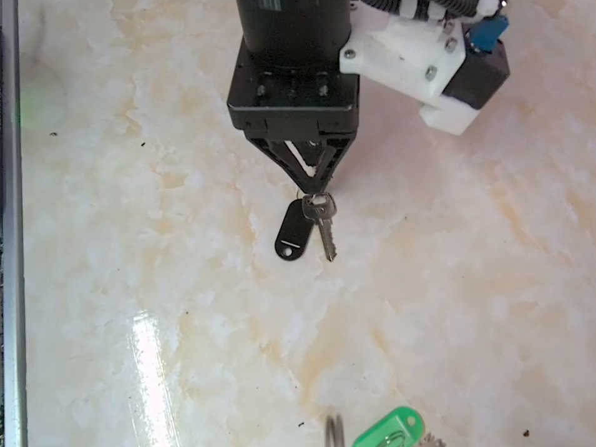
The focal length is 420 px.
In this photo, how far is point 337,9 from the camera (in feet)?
0.682

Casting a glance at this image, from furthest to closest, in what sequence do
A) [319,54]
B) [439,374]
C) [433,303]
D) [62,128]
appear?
[62,128] > [433,303] > [439,374] > [319,54]

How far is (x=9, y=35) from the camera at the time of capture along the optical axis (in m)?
0.442

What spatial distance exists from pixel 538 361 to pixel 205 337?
0.733 ft

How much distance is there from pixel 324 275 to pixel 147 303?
0.125 metres

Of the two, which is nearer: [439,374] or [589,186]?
[439,374]

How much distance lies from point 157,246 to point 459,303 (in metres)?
0.222

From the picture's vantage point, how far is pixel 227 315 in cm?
29.3

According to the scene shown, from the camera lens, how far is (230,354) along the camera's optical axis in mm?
280

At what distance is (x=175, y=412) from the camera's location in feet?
0.877

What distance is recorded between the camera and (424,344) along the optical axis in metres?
0.267

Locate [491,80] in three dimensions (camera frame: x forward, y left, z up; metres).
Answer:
(0.227, -0.106, 0.071)

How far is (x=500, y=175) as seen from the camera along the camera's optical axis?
0.317 meters

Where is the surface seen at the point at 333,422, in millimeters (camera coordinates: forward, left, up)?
(251, -23, -117)

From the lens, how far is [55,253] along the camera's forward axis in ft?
1.084

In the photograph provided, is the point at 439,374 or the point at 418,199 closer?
the point at 439,374

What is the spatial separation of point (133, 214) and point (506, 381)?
0.955 feet

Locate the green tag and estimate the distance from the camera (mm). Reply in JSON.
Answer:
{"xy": [384, 434], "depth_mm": 243}
